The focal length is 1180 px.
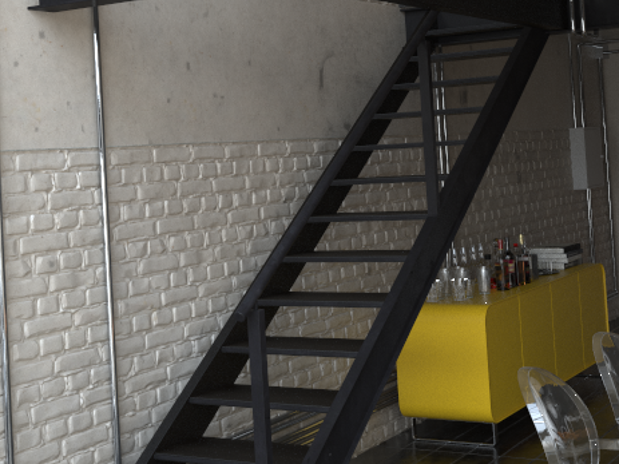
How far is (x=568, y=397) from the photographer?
384 cm

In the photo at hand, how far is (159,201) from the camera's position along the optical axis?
16.8 feet

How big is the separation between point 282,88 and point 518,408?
2.34m

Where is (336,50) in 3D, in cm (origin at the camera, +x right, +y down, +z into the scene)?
(15, -100, 645)

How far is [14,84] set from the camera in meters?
4.35

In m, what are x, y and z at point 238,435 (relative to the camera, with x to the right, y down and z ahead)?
(-0.32, 0.92, 5.55)

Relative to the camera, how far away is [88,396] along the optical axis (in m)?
4.71

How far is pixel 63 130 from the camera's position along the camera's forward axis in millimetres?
4576

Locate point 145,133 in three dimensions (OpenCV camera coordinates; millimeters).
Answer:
(-699, -420, 5008)

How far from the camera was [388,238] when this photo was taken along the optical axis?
6.94 meters

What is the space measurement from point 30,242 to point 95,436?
844 mm

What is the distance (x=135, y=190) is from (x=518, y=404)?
292cm

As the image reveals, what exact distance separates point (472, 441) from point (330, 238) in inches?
54.9

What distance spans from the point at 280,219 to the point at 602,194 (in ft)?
17.6

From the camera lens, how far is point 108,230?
15.6ft

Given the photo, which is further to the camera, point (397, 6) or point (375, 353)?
point (397, 6)

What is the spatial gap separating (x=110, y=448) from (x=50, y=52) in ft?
5.20

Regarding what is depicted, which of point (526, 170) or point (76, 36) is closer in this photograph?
point (76, 36)

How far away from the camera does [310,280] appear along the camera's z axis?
6.18 m

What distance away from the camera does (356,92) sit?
664 centimetres

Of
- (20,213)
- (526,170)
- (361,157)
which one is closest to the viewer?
(20,213)

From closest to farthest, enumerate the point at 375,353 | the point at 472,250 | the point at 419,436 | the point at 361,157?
the point at 375,353 < the point at 361,157 < the point at 419,436 < the point at 472,250

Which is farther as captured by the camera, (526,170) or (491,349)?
(526,170)
